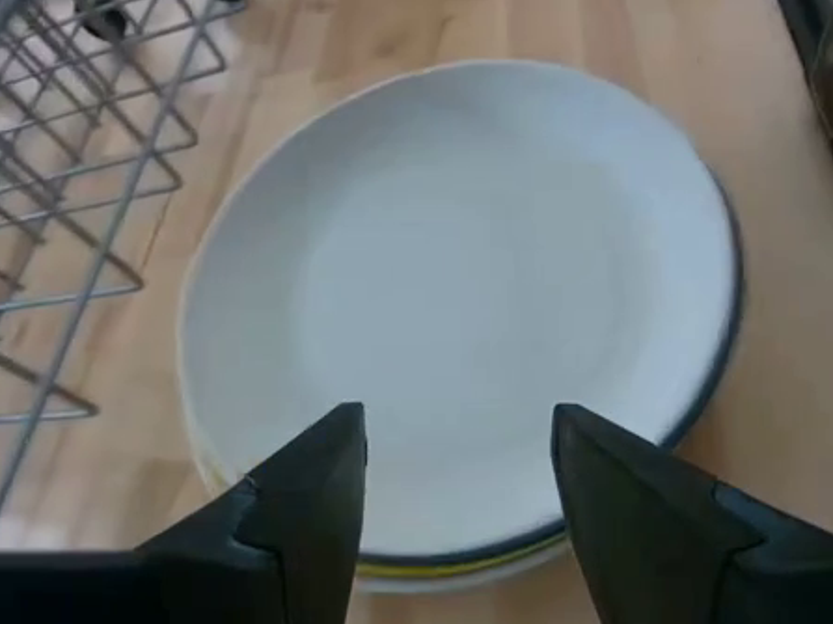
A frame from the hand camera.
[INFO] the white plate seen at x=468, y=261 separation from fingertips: 0.126m.
